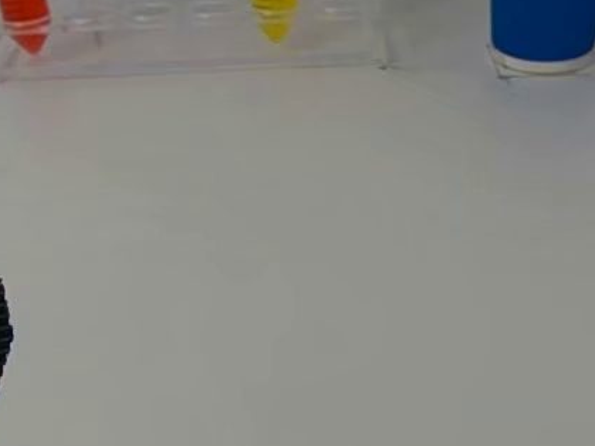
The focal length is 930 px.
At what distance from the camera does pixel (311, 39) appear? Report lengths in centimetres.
56.4 centimetres.

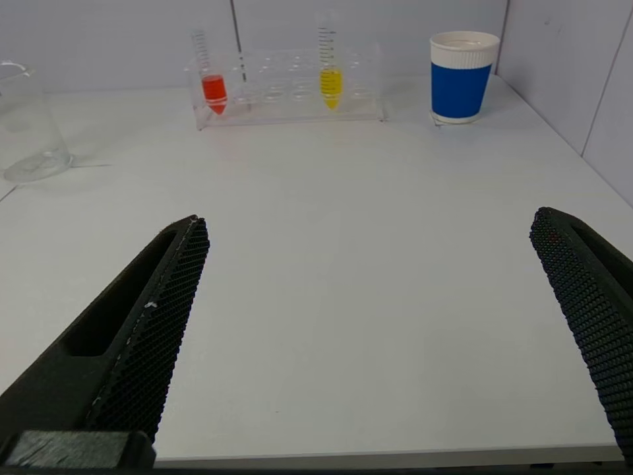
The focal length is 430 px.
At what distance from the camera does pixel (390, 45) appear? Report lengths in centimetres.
65.0 centimetres.

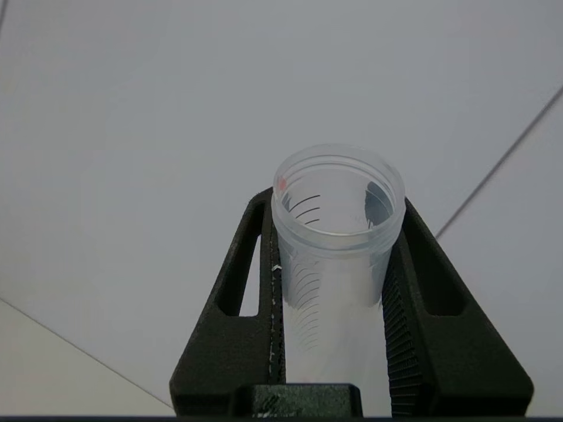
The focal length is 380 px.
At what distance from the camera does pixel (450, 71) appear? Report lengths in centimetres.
26.6 centimetres.

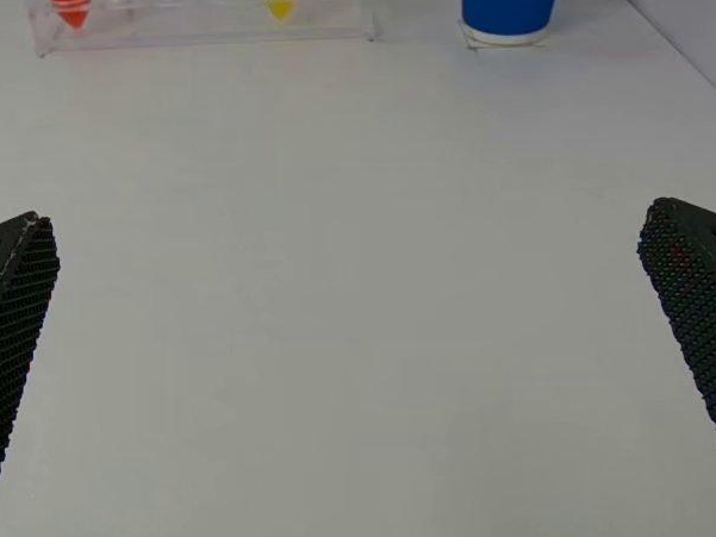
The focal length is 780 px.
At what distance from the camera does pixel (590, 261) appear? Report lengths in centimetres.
34.9 centimetres.

